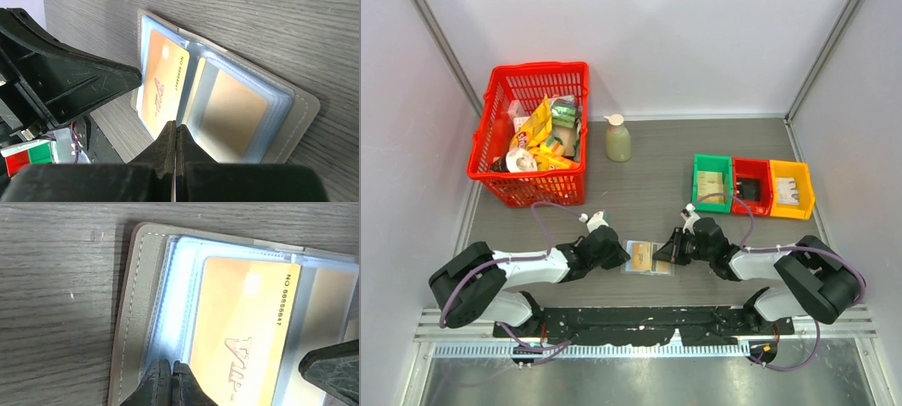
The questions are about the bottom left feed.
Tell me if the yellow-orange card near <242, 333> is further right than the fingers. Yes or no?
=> Yes
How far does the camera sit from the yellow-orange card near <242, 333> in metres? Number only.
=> 0.165
